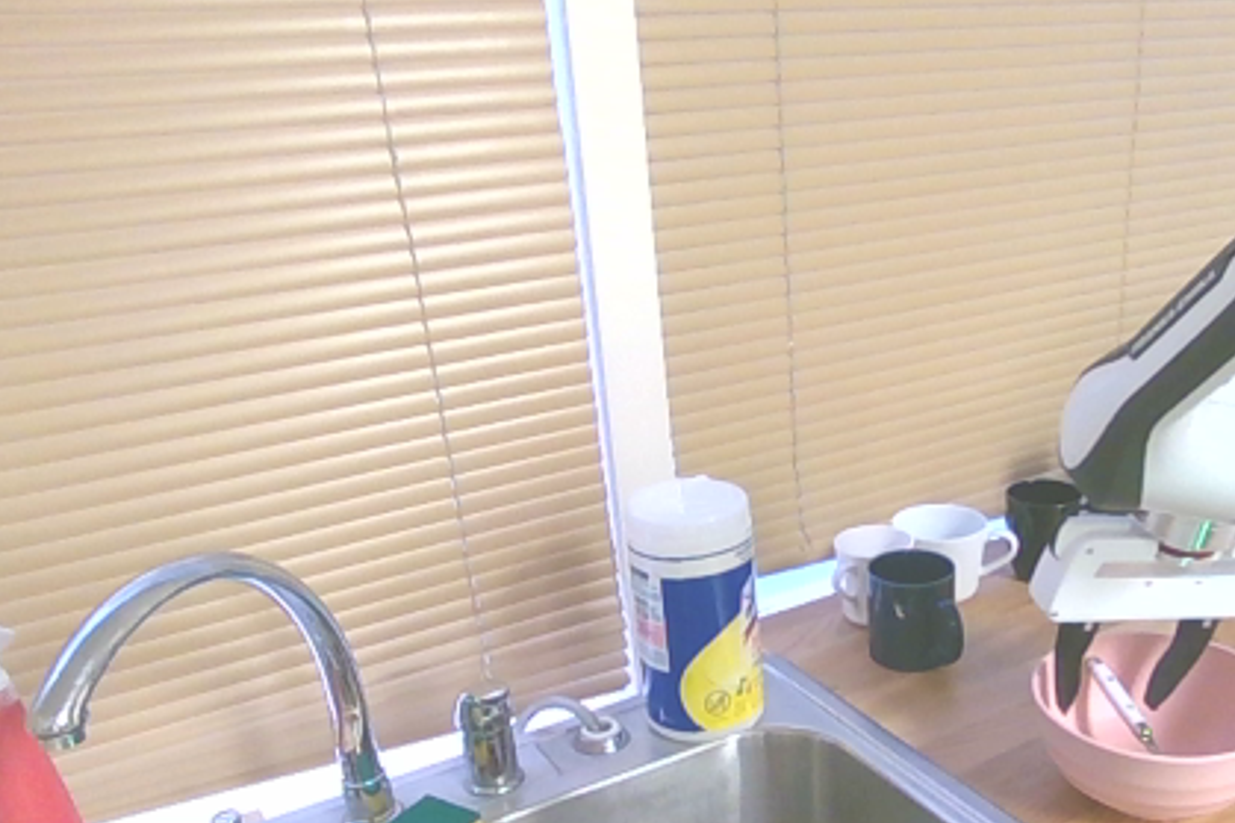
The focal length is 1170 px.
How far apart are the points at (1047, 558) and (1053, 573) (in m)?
0.01
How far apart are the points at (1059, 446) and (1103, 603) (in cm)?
17.5
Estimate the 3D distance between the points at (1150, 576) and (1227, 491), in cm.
17.1
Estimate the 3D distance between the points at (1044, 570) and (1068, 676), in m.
0.10
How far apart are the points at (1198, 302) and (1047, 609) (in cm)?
29.5
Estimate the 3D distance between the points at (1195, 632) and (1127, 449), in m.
0.29
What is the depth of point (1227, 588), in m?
0.89
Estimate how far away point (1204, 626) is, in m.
0.92
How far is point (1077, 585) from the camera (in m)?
0.85
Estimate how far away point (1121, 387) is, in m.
0.68
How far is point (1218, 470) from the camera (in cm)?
69.7
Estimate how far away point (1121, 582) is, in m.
0.86
